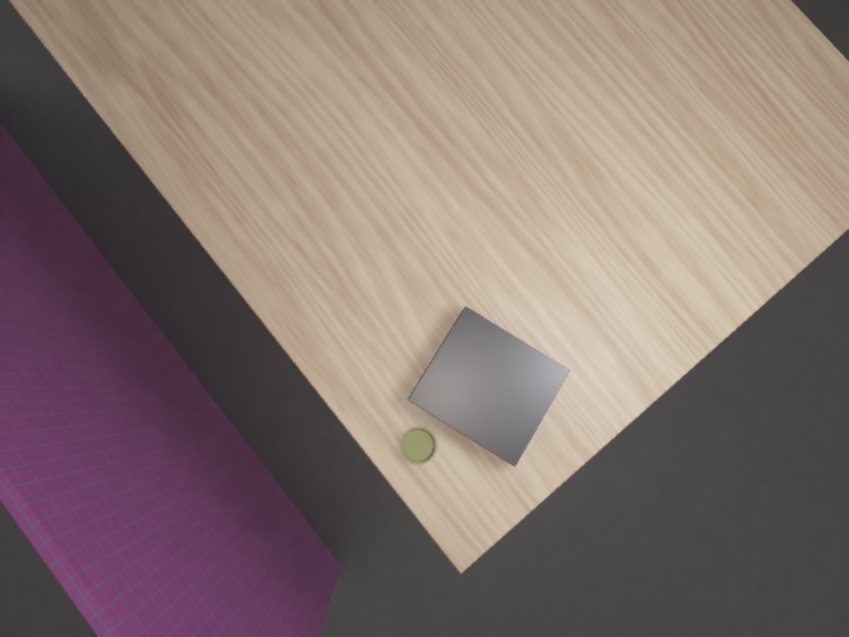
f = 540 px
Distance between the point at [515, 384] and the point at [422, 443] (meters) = 0.16 metres
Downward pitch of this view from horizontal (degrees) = 81 deg
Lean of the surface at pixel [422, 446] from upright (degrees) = 90 deg
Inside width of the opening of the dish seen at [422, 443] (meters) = 0.05 metres
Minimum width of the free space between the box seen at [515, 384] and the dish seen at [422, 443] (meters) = 0.02 metres
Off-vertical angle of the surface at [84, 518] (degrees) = 0 deg
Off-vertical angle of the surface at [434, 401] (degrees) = 90 deg
